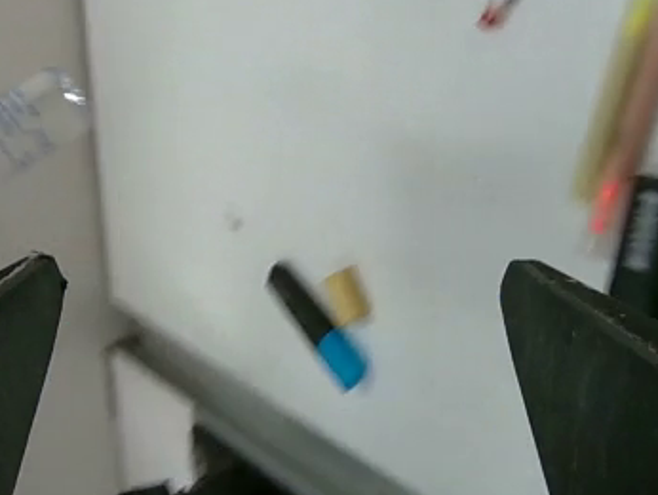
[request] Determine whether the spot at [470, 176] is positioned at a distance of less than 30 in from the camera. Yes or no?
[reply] yes
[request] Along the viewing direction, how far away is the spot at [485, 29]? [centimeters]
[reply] 36.8 cm
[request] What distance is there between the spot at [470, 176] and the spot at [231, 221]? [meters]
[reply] 0.260 m
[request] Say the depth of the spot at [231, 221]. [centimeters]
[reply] 60.6 cm
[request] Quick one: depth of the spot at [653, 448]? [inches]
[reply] 3.7 in
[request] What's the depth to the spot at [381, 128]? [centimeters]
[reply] 44.2 cm
